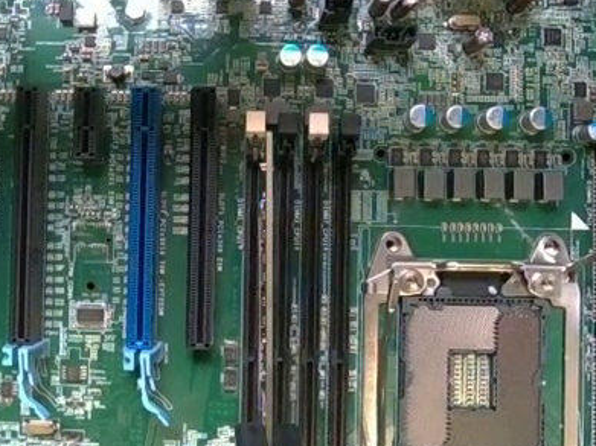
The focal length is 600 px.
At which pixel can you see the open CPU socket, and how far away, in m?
[473, 372], 0.220 m

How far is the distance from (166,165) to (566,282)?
147 millimetres

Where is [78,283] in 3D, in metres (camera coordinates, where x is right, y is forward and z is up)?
(-0.078, 0.206, -0.022)

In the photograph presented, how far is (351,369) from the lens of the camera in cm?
21.5

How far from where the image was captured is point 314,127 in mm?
197

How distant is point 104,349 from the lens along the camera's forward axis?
0.678 feet

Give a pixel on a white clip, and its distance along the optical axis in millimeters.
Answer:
(256, 124), 195 millimeters

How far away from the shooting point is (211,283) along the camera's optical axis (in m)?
0.21

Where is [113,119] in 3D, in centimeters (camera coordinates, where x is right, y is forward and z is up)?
(-6.6, 20.9, 3.7)

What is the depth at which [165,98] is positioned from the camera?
0.21m

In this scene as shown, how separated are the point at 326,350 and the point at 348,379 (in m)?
0.01

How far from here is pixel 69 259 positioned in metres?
0.21

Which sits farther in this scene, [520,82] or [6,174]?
[520,82]

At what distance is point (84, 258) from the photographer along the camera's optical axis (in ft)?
0.68

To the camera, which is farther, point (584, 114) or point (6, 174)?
point (584, 114)

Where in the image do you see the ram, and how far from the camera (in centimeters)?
(264, 302), 21.1 centimeters

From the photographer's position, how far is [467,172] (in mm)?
216

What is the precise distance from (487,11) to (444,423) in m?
0.15

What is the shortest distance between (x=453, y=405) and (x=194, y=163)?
0.12 m
